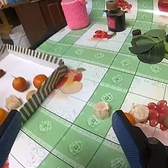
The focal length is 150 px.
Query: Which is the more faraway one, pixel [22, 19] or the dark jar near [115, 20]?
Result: pixel [22, 19]
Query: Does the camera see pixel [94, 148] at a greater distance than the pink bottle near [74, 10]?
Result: no
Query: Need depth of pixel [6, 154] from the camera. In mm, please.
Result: 73 millimeters
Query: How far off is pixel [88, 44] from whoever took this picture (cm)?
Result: 38.2 centimeters
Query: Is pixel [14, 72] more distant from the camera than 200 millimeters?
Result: yes
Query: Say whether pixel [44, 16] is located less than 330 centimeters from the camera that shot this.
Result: yes
